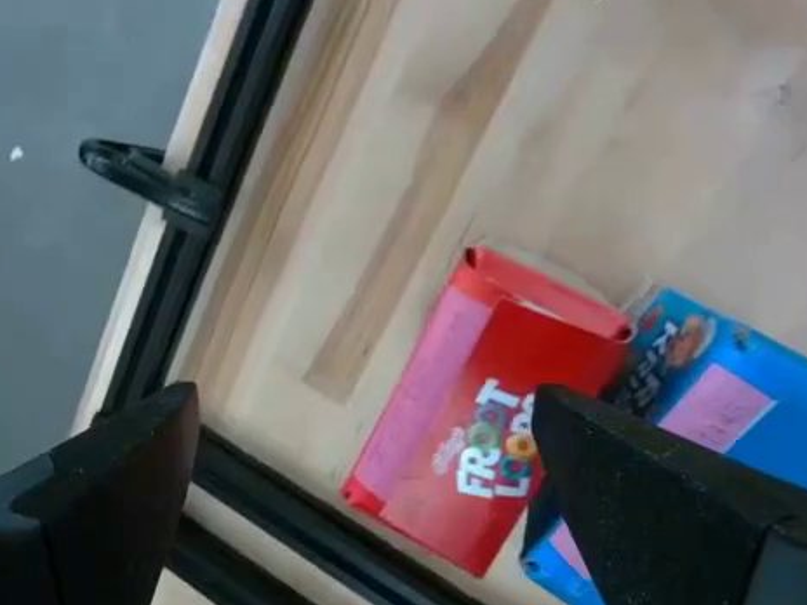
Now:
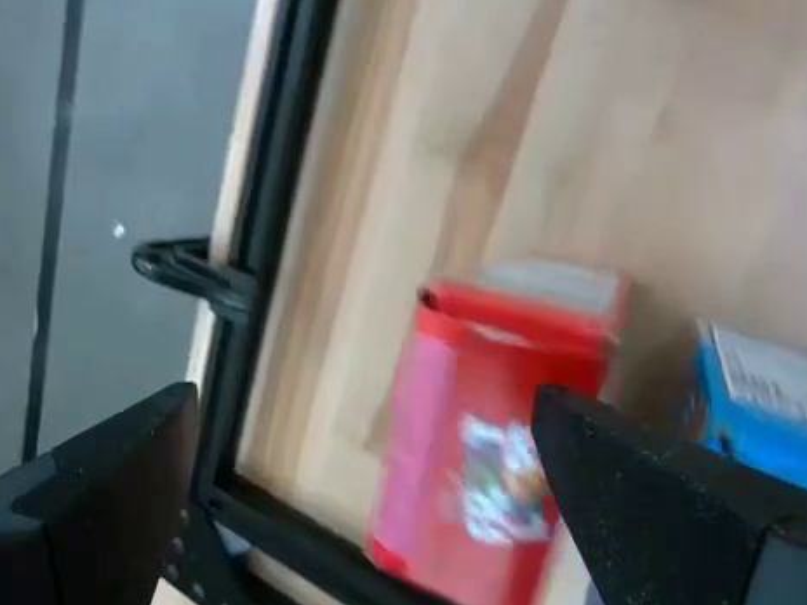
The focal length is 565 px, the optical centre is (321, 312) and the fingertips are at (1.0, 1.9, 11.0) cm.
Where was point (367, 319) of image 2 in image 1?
[327, 249]
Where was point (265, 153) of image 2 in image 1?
[244, 67]
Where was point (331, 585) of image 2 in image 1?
[265, 520]
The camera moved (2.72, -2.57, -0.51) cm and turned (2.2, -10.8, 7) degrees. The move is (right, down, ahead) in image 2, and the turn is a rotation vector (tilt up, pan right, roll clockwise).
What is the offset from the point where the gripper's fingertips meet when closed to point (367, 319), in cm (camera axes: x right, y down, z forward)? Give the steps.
Match in image 1: (327, 249)
Lens distortion: small
With the camera's turn undone = (327, 249) rotated by (-2.2, 10.8, -7) degrees = (428, 263)
Parallax in x = 428 - 367 = 61 px
Pixels from centre = 428 - 321 = 107 px
Depth = (focal length * move right - pixels from centre * move ahead) / parallax = (565 * 2.72 - 107 * (-0.51)) / 61 = (1536.8 - (-54.57)) / 61 = 1591.37 / 61 = 26.1 cm
Right of the camera = (x - centre x) * depth / focal length = (367 - 321) * 26.1 / 565 = 2.1 cm
Down from the camera = (y - centre y) * depth / focal length = (319 - 312) * 26.1 / 565 = 0.3 cm
Offset = (right, down, depth) - fingertips = (2.1, 0.3, 26.1) - (1.0, 1.9, 11.0) = (1.1, -1.6, 15.1) cm
Between the fingers? no
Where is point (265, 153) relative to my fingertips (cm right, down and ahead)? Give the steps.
Match in image 1: (244, 67)
Lens distortion: small
With the camera's turn undone = (244, 67) rotated by (-2.2, 10.8, -7) degrees = (324, 100)
Parallax in x = 324 - 265 = 59 px
Pixels from centre = 324 - 321 = 3 px
Depth = (focal length * move right - pixels from centre * move ahead) / parallax = (565 * 2.72 - 3 * (-0.51)) / 59 = (1536.8 - (-1.53)) / 59 = 1538.33 / 59 = 26.1 cm
Right of the camera = (x - centre x) * depth / focal length = (265 - 321) * 26.1 / 565 = -2.6 cm
Down from the camera = (y - centre y) * depth / focal length = (153 - 312) * 26.1 / 565 = -7.3 cm
Offset = (right, down, depth) - fingertips = (-2.6, -7.3, 26.1) - (1.0, 1.9, 11.0) = (-3.6, -9.2, 15.1) cm
Between the fingers? no
